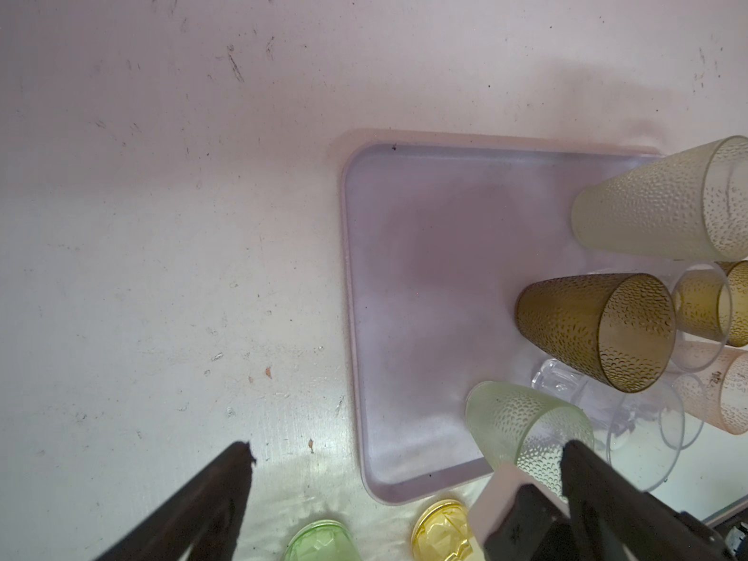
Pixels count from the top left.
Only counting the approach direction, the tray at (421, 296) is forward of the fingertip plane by 16.9 centimetres.
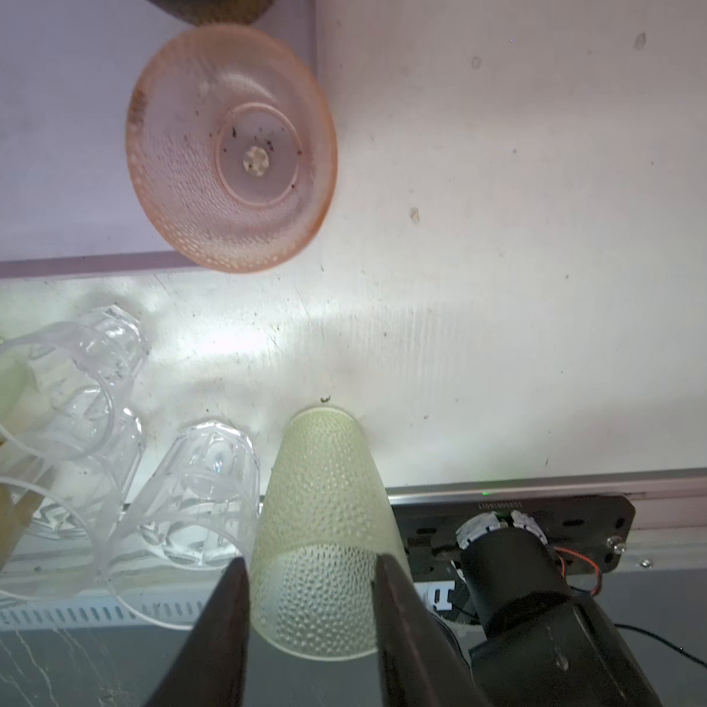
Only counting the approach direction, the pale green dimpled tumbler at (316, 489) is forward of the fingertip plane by 8.5 centimetres.
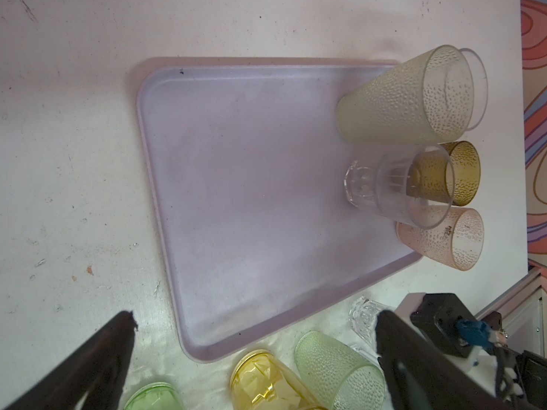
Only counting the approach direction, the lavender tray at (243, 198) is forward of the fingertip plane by 17.0 centimetres.
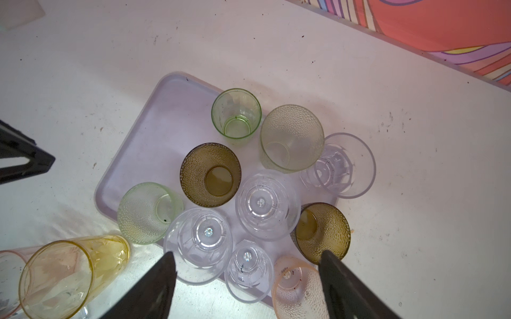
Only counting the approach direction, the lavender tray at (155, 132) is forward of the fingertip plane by 25.5 centimetres.
